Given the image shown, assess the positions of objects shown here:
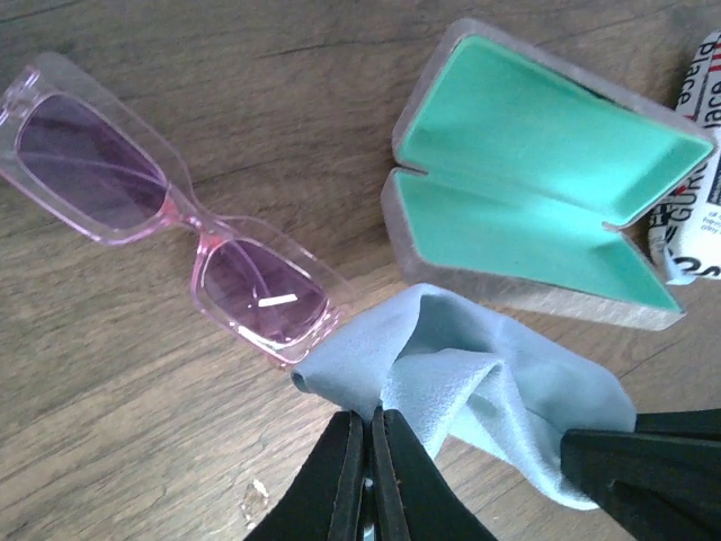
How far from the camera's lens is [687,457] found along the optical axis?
0.10m

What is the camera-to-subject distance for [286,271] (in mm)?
193

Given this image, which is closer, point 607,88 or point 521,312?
point 607,88

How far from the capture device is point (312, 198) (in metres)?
0.21

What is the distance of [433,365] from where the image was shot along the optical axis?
10.7cm

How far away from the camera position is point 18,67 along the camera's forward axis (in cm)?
16.4

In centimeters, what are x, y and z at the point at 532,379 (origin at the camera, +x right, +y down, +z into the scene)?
(4.6, 2.9, 12.1)

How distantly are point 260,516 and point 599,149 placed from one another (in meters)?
0.25

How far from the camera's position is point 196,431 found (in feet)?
0.64

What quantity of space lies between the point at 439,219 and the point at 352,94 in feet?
0.24

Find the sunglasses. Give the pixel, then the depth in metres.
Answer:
(186, 220), 0.163 metres

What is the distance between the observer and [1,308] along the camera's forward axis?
166 mm

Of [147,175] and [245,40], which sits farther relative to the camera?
[245,40]

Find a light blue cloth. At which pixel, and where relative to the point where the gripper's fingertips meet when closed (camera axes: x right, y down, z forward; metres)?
[473, 383], offset (0.025, -0.009, 0.010)

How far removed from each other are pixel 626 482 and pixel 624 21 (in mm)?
281

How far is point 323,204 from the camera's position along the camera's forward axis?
0.21 m

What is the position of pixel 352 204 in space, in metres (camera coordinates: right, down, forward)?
(-0.006, -0.034, 0.215)

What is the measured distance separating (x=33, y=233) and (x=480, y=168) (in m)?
0.20
